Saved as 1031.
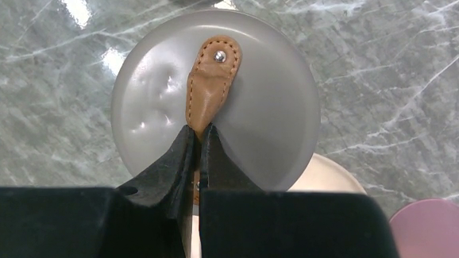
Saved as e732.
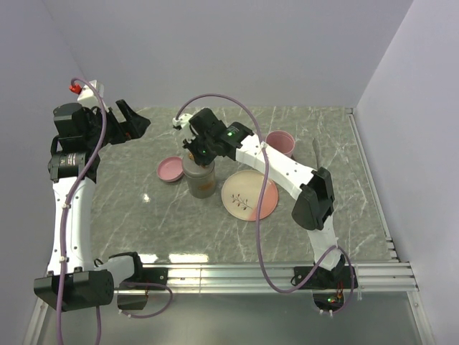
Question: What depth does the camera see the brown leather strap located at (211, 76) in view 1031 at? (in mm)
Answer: Approximately 136 millimeters.

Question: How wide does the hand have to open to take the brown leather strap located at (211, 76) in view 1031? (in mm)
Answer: Approximately 19 millimeters.

